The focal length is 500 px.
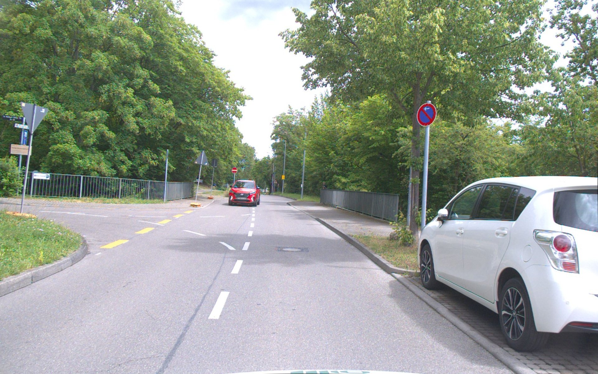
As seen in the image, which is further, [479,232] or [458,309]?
[458,309]

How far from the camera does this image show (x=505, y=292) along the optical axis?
5196 millimetres

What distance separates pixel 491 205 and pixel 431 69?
6146 mm

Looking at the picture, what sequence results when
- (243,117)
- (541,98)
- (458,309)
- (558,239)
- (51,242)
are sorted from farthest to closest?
(243,117) > (541,98) > (51,242) > (458,309) > (558,239)

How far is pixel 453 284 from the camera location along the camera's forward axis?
22.0 feet

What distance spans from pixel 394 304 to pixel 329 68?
6.97 metres

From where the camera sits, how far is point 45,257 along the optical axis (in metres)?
8.08

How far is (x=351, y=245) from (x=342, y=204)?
1934 cm

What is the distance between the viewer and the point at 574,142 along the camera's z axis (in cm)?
1222

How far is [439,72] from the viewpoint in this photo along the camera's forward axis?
11271mm

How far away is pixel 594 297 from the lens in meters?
4.16

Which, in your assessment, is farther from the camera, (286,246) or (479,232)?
(286,246)

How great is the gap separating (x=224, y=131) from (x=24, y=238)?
25.9m

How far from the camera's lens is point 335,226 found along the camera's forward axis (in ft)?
56.4

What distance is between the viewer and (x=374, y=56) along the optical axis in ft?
32.5

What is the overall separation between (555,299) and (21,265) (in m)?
6.93

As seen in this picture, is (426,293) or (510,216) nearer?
(510,216)

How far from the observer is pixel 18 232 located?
9747 millimetres

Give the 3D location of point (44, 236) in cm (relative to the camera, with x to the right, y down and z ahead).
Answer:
(-492, 95, 954)

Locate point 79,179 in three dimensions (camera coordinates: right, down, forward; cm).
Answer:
(-1218, -22, 2728)

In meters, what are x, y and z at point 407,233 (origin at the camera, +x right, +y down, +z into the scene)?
(2.41, 1.09, 11.67)

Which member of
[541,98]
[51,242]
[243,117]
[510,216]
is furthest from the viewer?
[243,117]

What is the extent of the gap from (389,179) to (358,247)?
1626cm
